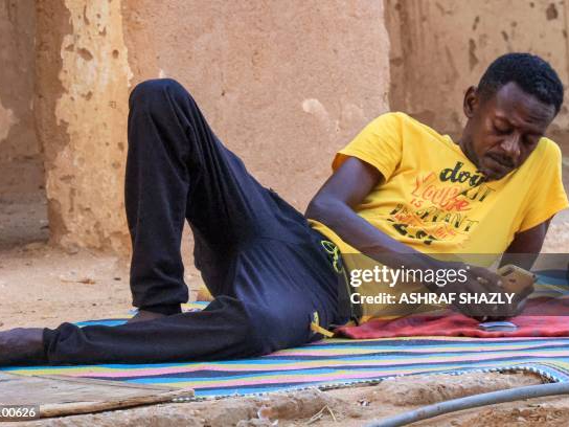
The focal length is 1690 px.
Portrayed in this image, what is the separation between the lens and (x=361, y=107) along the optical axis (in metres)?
7.97

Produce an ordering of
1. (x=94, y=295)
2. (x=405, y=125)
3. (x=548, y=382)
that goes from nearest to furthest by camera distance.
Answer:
(x=548, y=382) → (x=405, y=125) → (x=94, y=295)

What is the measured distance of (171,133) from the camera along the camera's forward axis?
4321mm

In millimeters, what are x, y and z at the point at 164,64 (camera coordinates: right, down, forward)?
(-526, -654, 7437)

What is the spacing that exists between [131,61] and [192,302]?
1827 millimetres

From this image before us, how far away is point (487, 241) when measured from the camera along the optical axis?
16.7 ft

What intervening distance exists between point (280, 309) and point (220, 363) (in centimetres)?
26

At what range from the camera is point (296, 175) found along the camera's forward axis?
7838mm

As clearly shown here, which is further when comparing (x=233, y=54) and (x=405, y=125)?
(x=233, y=54)

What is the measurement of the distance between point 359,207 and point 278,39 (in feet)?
8.97

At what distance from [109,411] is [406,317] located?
1.72m

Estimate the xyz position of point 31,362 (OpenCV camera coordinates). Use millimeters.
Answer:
(-644, 380, 4317)

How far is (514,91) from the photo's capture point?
5.09 m

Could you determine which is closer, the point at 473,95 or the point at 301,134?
the point at 473,95

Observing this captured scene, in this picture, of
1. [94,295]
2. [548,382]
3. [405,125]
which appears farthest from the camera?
[94,295]

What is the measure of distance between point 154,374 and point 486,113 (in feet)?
5.08

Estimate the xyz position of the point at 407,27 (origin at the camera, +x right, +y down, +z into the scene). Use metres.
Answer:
(0.93, -1.41, 12.85)

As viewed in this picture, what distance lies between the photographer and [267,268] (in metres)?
4.59

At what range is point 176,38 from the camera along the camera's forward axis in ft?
24.5

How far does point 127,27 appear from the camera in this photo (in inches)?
294

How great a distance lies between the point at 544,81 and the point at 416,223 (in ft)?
1.89

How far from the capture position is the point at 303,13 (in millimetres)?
7785

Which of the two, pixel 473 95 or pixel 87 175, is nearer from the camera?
pixel 473 95
